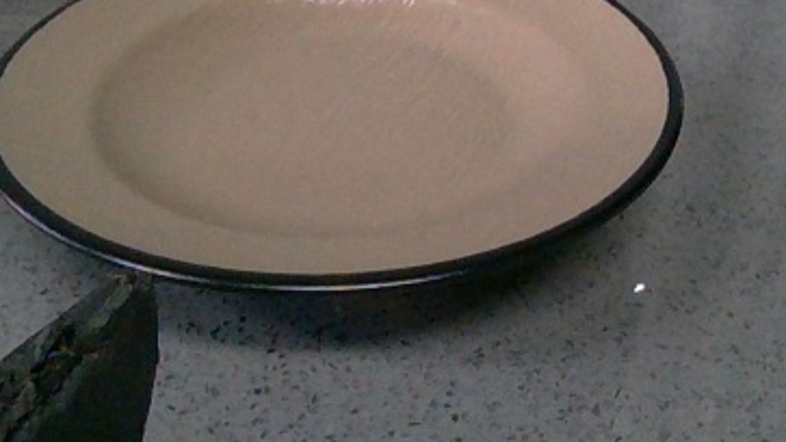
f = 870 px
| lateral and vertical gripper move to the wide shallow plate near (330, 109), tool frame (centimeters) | 4.3 to the left / 9.7 down |
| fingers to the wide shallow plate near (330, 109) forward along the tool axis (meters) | 0.207 |
